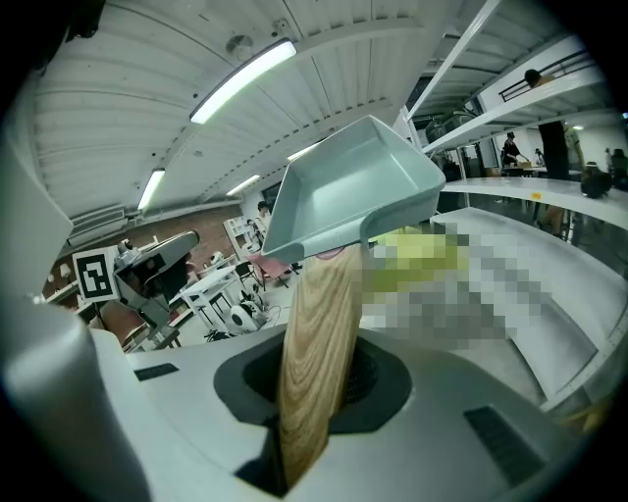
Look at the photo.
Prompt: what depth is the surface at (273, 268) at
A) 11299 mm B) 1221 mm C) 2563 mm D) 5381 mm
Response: C)

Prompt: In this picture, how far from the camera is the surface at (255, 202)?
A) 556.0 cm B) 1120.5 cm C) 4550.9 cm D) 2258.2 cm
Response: A)

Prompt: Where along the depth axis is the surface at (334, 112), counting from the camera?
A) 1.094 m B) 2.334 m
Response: B)

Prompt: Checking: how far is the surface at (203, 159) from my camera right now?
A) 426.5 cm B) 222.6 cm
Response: B)

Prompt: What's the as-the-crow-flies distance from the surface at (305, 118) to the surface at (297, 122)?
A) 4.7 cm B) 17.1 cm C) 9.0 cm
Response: B)

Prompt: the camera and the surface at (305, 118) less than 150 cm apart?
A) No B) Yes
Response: A)

